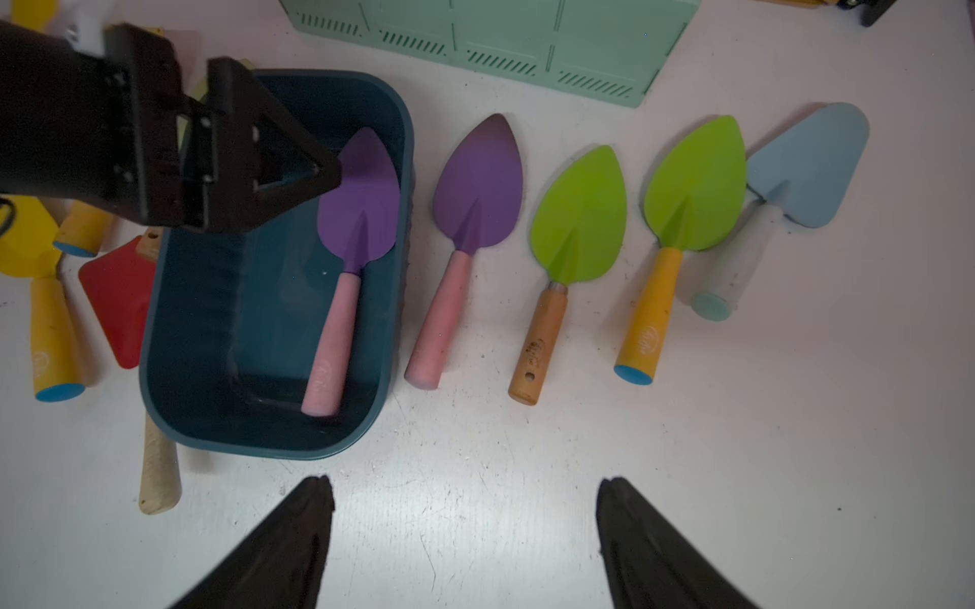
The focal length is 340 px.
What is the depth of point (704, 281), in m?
0.278
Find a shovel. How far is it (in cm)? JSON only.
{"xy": [337, 327], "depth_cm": 26.5}
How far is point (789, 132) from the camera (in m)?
0.281
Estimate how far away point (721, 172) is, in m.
0.280
